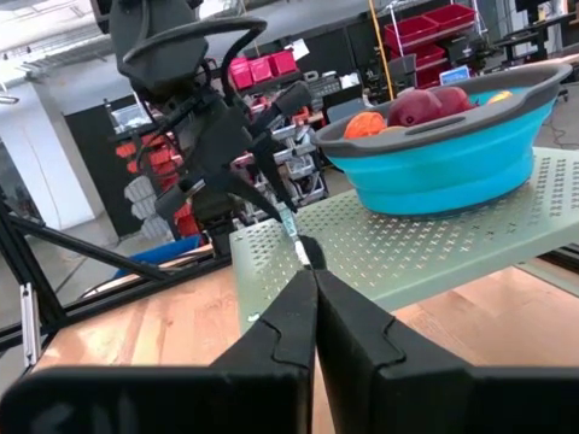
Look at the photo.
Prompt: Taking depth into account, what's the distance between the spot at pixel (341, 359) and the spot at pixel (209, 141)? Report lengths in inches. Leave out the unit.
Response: 10.5

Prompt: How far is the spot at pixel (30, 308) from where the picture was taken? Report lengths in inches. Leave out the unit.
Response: 26.4

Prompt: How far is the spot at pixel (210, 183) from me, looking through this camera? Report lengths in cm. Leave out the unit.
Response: 36.6

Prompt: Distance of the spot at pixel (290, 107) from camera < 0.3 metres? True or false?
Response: false

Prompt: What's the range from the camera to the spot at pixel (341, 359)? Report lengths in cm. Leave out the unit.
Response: 7.5

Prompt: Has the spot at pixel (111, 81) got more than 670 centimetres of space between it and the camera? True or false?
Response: false

